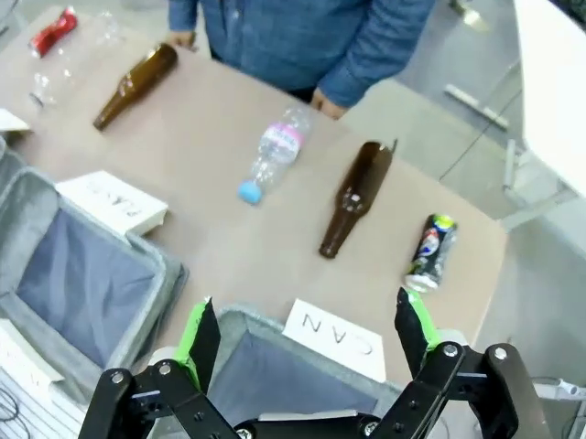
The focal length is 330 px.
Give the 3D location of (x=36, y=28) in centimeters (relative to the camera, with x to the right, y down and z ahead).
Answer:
(-64.5, -49.5, 54.5)

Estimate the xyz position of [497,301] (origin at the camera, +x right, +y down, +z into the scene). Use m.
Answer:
(0.987, 0.365, 1.379)

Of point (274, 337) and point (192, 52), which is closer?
point (274, 337)

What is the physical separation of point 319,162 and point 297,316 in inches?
9.82

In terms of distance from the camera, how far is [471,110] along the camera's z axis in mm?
1701

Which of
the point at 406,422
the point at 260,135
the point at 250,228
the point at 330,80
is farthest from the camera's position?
the point at 330,80

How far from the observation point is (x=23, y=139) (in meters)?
0.46

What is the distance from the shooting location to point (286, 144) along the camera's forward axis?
1.530 ft

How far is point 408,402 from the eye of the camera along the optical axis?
75 millimetres

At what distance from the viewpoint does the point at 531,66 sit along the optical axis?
0.70 meters

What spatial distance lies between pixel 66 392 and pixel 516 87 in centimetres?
226.8

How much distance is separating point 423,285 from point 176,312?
1.156ft

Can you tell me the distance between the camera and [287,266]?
0.46 meters

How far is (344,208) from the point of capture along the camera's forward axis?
45.6 centimetres

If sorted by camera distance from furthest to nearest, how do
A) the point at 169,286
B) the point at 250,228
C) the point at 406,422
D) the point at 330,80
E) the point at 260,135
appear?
the point at 330,80, the point at 260,135, the point at 250,228, the point at 169,286, the point at 406,422

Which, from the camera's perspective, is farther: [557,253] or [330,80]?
[557,253]

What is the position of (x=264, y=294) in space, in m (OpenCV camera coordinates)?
(-0.040, 0.093, 0.449)

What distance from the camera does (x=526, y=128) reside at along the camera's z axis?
0.62 meters

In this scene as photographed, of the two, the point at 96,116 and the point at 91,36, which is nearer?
the point at 96,116

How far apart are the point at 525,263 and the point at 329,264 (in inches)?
60.54

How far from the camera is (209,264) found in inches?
17.76

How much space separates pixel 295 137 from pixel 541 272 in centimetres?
172.0

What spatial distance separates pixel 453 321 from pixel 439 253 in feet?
0.39
